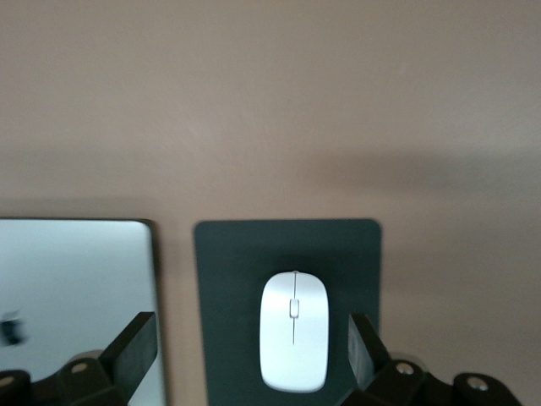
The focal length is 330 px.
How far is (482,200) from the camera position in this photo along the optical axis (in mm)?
259

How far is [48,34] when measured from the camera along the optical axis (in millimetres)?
267

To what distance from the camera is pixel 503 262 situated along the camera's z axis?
26.6 cm

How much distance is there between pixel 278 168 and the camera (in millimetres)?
269

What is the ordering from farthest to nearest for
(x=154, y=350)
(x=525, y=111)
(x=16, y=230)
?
(x=16, y=230) → (x=525, y=111) → (x=154, y=350)

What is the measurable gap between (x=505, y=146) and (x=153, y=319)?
27.3 cm

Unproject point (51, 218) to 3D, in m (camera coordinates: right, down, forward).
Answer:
(-0.196, 0.011, 0.288)

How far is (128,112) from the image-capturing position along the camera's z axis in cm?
27.2

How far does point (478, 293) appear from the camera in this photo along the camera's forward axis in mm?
272

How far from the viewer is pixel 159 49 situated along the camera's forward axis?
261mm

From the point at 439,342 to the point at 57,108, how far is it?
1.267 feet

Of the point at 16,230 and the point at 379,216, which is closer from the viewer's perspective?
the point at 379,216

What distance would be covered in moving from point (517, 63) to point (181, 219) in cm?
28.8

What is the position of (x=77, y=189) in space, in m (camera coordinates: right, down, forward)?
(-0.173, -0.016, 0.288)

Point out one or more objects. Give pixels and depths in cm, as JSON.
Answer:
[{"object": "mouse", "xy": [293, 331], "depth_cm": 28.1}]

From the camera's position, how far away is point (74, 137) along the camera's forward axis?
0.280 m

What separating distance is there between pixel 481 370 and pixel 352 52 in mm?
290

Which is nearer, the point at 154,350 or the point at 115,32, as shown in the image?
the point at 154,350
